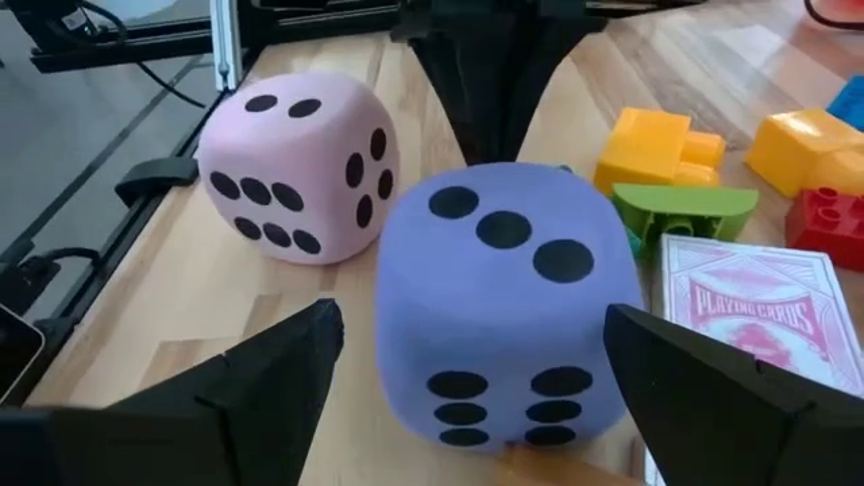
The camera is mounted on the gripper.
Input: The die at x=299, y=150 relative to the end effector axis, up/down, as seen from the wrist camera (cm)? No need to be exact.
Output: up 3
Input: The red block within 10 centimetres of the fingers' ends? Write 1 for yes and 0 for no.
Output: 0
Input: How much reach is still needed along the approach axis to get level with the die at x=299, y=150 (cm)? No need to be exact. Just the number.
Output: 10
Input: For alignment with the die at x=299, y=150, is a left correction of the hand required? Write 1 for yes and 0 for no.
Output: 1
